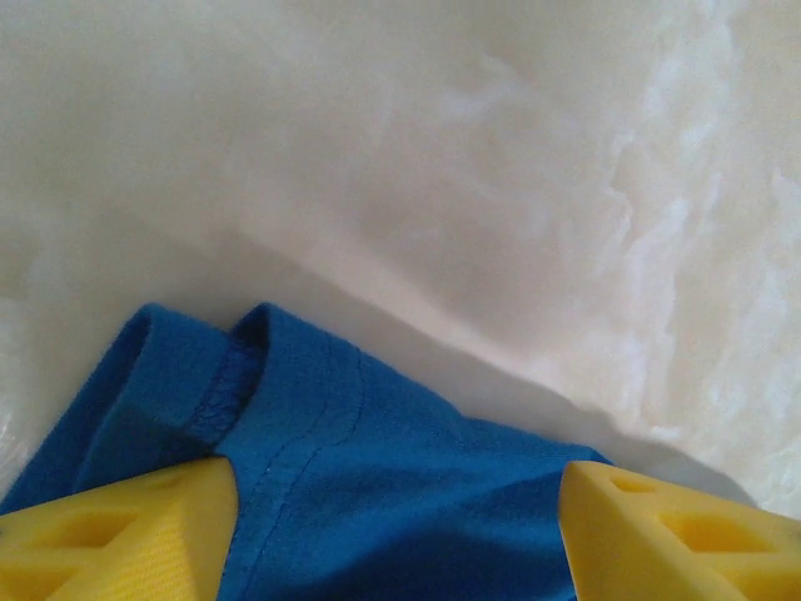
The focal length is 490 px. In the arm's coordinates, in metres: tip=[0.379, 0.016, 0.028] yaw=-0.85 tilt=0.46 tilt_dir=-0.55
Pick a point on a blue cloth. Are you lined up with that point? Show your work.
Blue cloth: pixel (379, 495)
Spot straight below the gripper: (381, 463)
Gap right in the image ≈ 0.001 m
Gap up in the image ≈ -0.010 m
Image right, in the arm's axes = (cos(yaw), sin(yaw)) = (cos(-0.85), sin(-0.85)) = (0.660, -0.751)
Image up, in the arm's axes = (-sin(yaw), cos(yaw)) = (0.751, 0.660)
Move = gap right × image right + gap up × image up = 0.001 × (0.660, -0.751) + (-0.010) × (0.751, 0.660) = (-0.007, -0.007) m
New position = tip + move = (0.379, 0.016) + (-0.007, -0.007) = (0.372, 0.009) m
Length of the move = √((-0.007)² + (-0.007)²) = 0.010 m
Lined up (within 0.02 m)? 0.010 < 0.02, so yes
